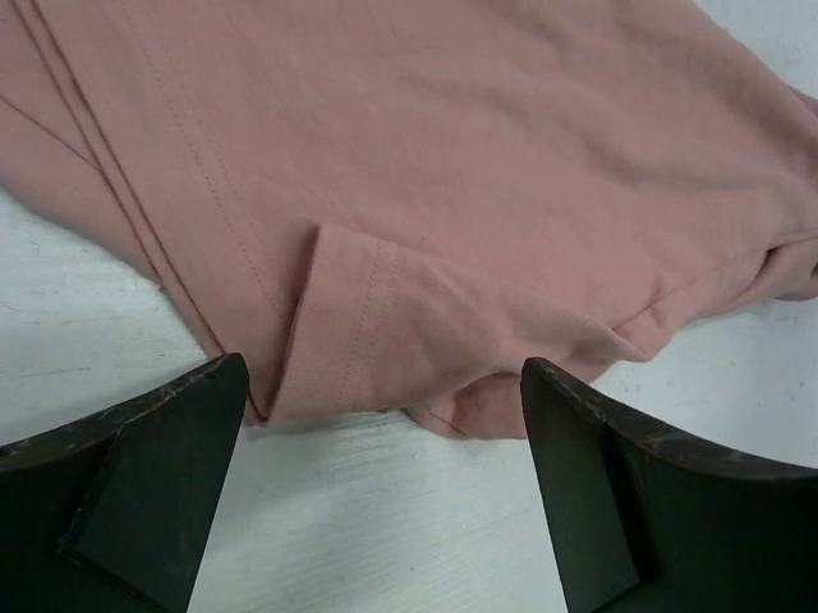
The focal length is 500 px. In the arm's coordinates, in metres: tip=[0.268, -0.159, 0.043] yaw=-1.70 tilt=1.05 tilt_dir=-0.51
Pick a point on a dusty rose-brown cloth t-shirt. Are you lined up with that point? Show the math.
Dusty rose-brown cloth t-shirt: pixel (387, 198)
Where the gripper would land if it went straight down: (355, 365)
Gap right in the image ≈ 0.019 m
Gap up in the image ≈ 0.061 m
Image right, in the arm's axes = (cos(yaw), sin(yaw)) = (cos(-1.70), sin(-1.70)) = (-0.129, -0.992)
Image up, in the arm's axes = (-sin(yaw), cos(yaw)) = (0.992, -0.129)
Move = gap right * image right + gap up * image up = 0.019 * (-0.129, -0.992) + 0.061 * (0.992, -0.129) = (0.058, -0.027) m
New position = tip + move = (0.268, -0.159) + (0.058, -0.027) = (0.326, -0.186) m
Length of the move = sqrt(0.058^2 + (-0.027)^2) = 0.064 m
Lined up (within 0.02 m)? 0.064 >= 0.02, so no
